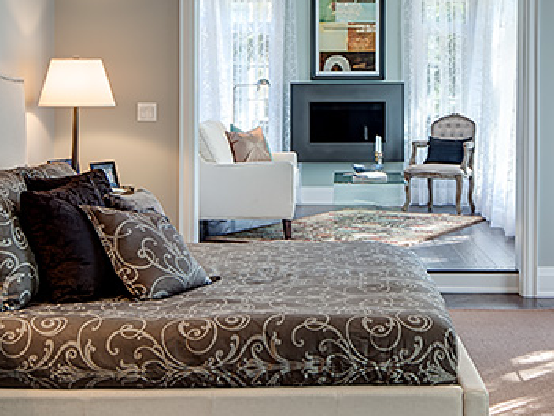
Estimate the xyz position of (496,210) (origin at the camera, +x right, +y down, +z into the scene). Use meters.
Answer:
(1.92, 0.02, 7.35)

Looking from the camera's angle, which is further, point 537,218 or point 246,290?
point 537,218

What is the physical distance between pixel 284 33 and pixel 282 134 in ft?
3.47

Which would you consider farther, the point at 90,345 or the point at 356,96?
the point at 356,96

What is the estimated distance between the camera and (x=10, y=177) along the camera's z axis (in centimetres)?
345

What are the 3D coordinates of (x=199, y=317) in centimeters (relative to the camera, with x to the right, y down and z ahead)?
(-24, 34, 277)

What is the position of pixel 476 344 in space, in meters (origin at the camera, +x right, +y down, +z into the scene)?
(0.98, 0.66, 4.19)

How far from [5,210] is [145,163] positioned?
2.03 metres

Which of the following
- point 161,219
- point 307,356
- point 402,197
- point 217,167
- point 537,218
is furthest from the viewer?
point 402,197

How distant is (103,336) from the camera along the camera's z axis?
2.75 m

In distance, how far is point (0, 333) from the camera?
2771mm

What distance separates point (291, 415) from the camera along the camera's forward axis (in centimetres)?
271

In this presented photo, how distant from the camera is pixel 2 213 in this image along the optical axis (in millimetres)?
3056

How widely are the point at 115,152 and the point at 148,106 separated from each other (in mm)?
330

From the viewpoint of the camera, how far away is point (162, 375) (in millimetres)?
2728

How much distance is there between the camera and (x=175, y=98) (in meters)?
5.04

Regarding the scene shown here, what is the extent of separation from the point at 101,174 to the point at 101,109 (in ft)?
5.17

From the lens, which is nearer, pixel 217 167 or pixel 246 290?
pixel 246 290

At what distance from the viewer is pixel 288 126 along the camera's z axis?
8.97m

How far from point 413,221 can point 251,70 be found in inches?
97.3

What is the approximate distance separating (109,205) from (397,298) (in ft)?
3.92

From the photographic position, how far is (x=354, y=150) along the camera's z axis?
9008mm

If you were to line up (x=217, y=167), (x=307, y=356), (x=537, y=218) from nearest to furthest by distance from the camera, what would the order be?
(x=307, y=356), (x=537, y=218), (x=217, y=167)
